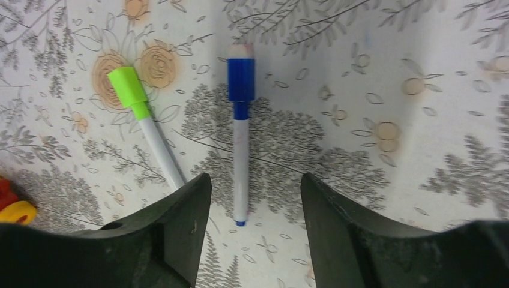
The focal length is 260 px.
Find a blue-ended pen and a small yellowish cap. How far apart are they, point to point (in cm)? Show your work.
Blue-ended pen: at (240, 57), depth: about 14.5 cm
Small yellowish cap: at (124, 80), depth: about 16.3 cm
Offset in the image plane: about 7.5 cm
Depth offset = 16.3 - 14.5 = 1.8 cm
Total distance = sqrt(offset in the image plane^2 + depth offset^2) = sqrt(7.5^2 + 1.8^2) = 7.7 cm
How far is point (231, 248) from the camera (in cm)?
18.8
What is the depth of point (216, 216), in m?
0.184
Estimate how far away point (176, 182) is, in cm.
17.8
